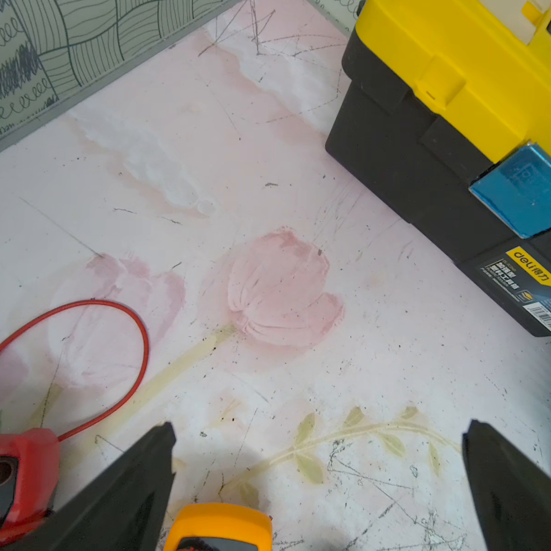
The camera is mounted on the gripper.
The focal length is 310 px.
How far is the yellow-lidded black toolbox at (503,98) displaced sideways from the gripper fingers?
A. 124 millimeters right
B. 124 millimeters left
=> A.
Looking at the image, does the orange-yellow multimeter at (212,526) sit to the right of the end effector?
A. No
B. Yes
=> A.
How far forward until the jaws are level with the yellow-lidded black toolbox at (503,98)?
A. 254 millimeters
B. 175 millimeters
C. 120 millimeters
D. 369 millimeters
=> B.
